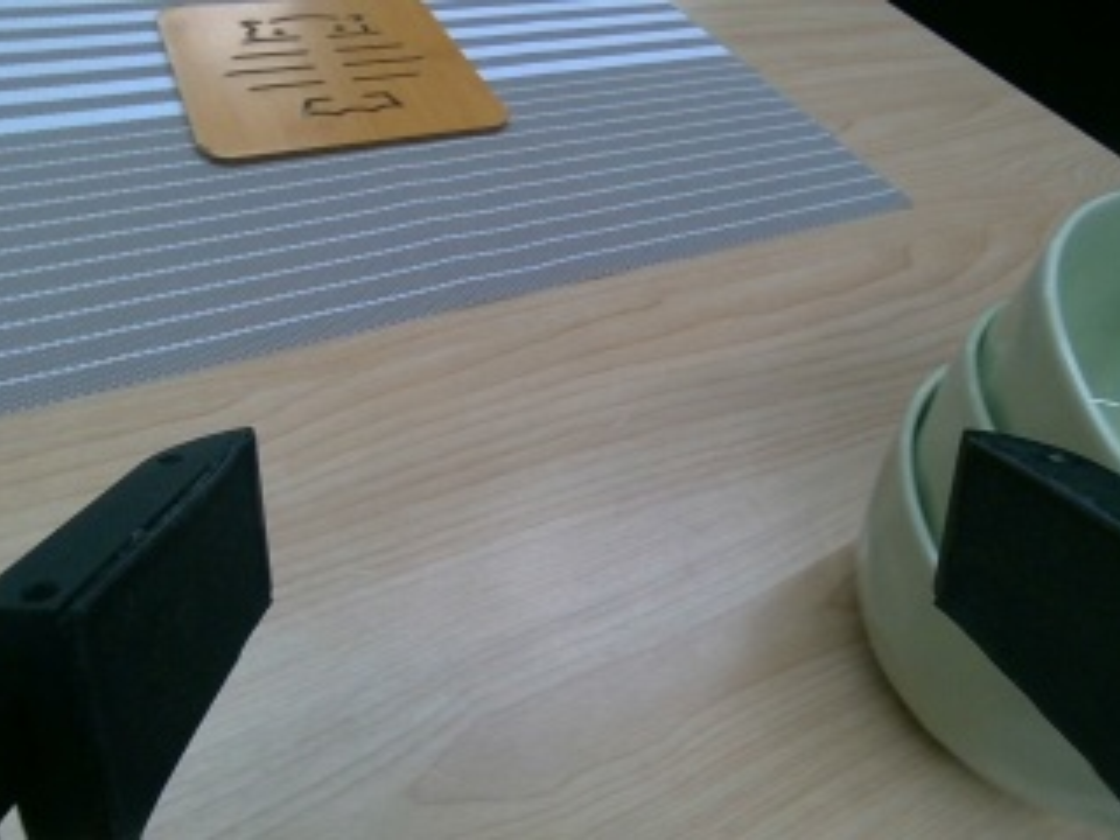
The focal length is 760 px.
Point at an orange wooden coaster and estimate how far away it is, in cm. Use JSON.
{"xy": [306, 75], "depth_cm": 35.8}
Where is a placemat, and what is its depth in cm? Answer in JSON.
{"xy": [43, 260], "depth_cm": 26.5}
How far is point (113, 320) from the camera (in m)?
0.252
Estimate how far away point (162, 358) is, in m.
0.245
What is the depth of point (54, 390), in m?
0.232
